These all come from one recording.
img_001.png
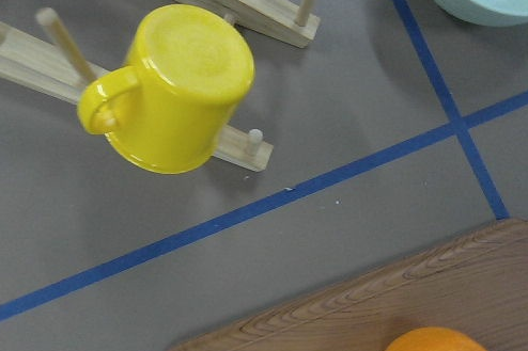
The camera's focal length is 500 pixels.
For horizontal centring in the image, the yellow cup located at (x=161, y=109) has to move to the right.
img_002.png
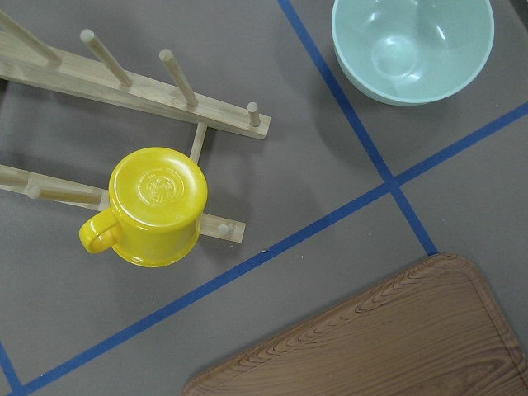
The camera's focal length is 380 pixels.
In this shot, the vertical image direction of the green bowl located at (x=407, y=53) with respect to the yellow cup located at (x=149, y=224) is up.
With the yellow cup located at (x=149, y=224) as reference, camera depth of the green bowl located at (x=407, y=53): farther.
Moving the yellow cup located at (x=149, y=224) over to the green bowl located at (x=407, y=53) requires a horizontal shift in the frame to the right.
